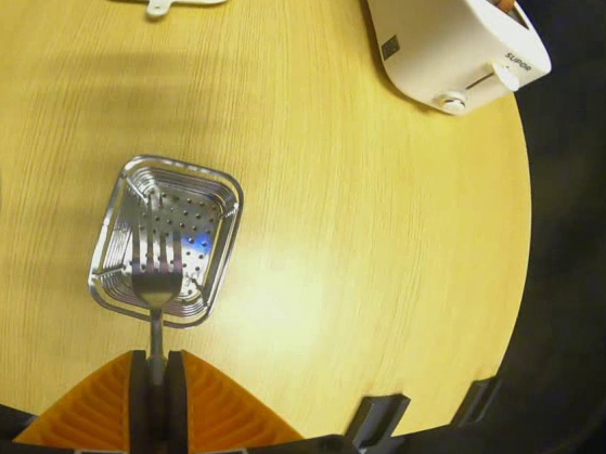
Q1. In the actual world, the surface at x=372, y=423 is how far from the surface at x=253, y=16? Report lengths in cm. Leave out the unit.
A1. 48.2

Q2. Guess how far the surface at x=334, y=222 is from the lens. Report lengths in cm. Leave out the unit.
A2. 31.0

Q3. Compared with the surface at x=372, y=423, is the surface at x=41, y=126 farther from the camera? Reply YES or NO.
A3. NO

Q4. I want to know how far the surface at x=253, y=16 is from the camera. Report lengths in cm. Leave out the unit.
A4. 31.5

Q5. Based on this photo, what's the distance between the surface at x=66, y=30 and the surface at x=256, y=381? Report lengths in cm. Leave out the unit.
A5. 44.3

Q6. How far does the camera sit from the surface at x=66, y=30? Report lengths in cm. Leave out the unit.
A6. 25.8

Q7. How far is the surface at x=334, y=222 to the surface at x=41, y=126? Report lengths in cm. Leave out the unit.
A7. 28.5

